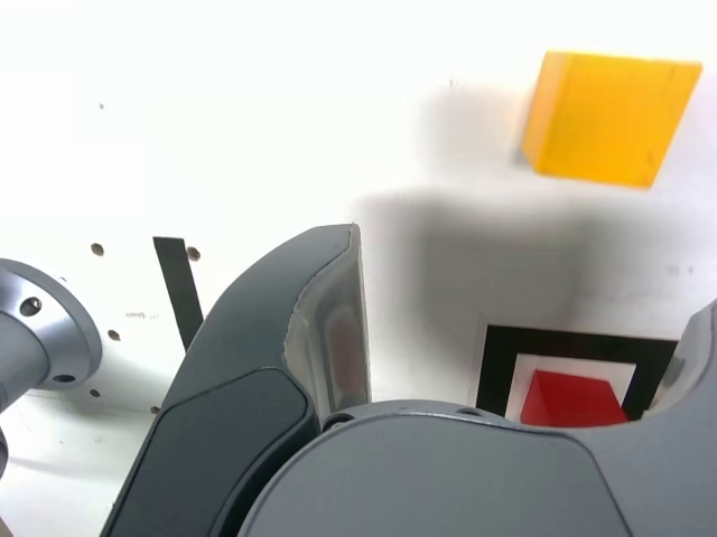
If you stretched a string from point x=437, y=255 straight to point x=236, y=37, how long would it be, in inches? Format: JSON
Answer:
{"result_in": 5.4}
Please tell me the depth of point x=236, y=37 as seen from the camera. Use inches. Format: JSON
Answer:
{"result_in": 7.5}
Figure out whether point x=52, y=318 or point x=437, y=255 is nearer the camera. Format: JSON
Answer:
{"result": "point x=437, y=255"}
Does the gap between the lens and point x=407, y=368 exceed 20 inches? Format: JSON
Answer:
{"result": false}
